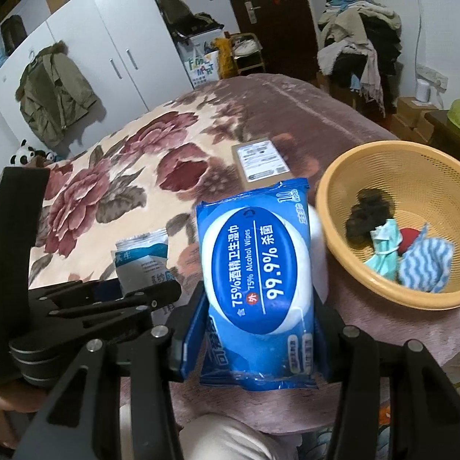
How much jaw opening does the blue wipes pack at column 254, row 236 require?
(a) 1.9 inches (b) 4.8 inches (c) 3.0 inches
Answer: (a)
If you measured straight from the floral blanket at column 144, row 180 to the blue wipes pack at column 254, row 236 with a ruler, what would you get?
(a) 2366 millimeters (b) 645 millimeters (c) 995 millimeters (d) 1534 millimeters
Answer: (b)
